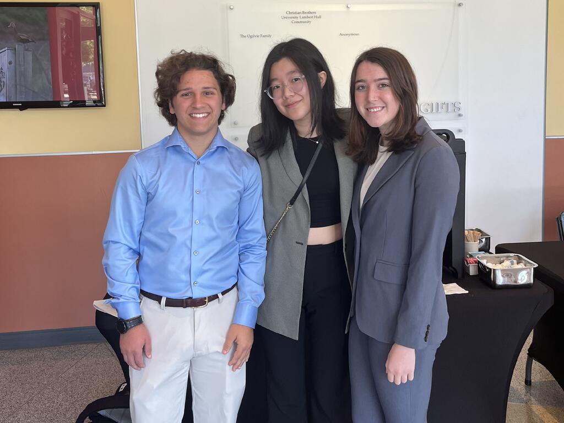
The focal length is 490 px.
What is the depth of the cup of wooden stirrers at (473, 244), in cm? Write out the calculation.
Opposite edges: (472, 229), (472, 253)
True span ≈ 10.6 cm
Apparent span = 253 - 229 = 24 px
Depth = focal length · true span / apparent span = 490 · 10.6 / 24 = 216.4 cm
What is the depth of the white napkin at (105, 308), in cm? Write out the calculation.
Opposite edges: (93, 303), (117, 312)
True span ≈ 9.3 cm
Apparent span = √((117 - 93)² + (312 - 303)²) = 26 px
Depth = focal length · true span / apparent span = 490 · 9.3 / 26 = 175.3 cm
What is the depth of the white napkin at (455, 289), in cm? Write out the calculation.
Opposite edges: (444, 292), (467, 290)
True span ≈ 9.2 cm
Apparent span = √((467 - 444)² + (292 - 290)²) = 23 px
Depth = focal length · true span / apparent span = 490 · 9.2 / 23 = 196.0 cm
